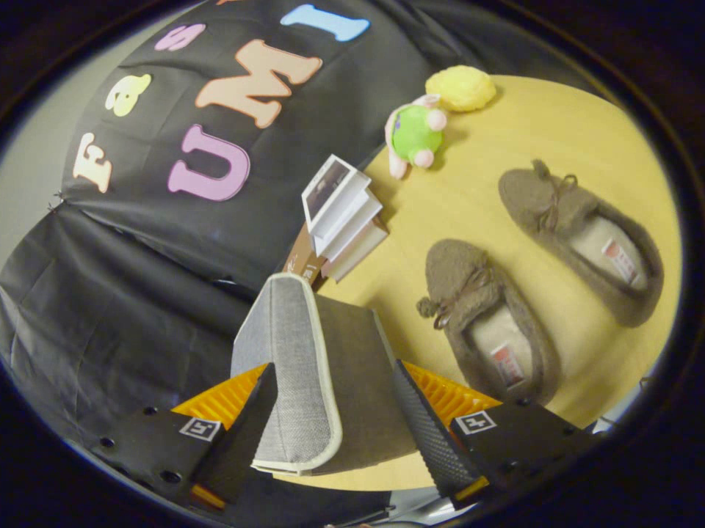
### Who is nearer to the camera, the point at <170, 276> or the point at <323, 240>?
the point at <323, 240>

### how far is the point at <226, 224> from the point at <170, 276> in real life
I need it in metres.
0.351 meters

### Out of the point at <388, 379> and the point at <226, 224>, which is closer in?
the point at <388, 379>

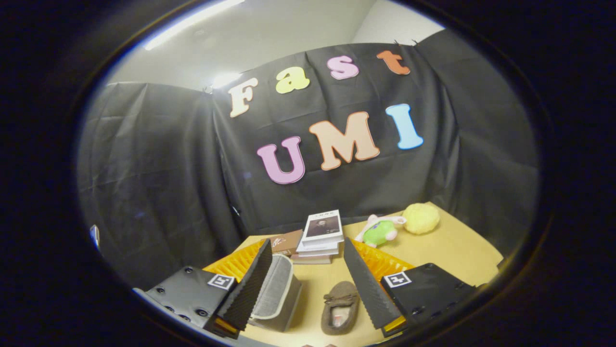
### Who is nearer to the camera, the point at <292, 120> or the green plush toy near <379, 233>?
the green plush toy near <379, 233>

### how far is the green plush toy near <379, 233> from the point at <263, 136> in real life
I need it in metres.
0.917 meters

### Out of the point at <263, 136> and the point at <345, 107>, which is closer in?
the point at <345, 107>

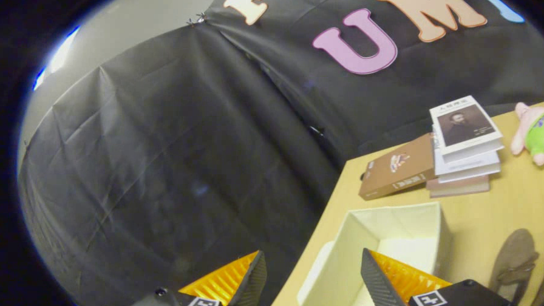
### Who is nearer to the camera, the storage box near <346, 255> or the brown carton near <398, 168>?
the storage box

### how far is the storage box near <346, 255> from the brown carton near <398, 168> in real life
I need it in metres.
0.337 meters

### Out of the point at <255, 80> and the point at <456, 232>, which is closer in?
the point at <456, 232>

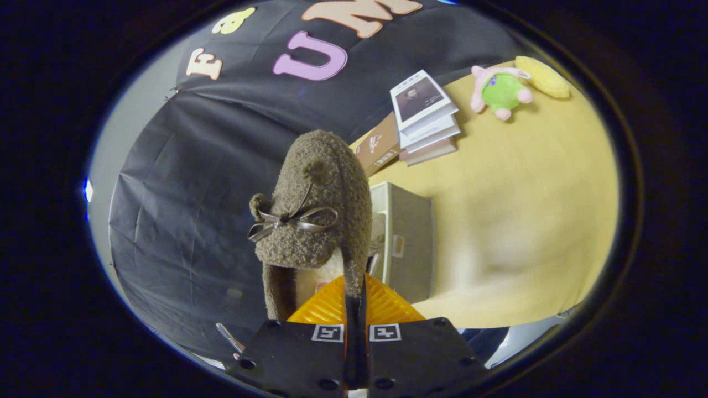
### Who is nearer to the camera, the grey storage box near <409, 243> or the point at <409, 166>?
the grey storage box near <409, 243>

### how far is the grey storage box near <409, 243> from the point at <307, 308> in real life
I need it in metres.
0.262 meters

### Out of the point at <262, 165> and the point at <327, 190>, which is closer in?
the point at <327, 190>

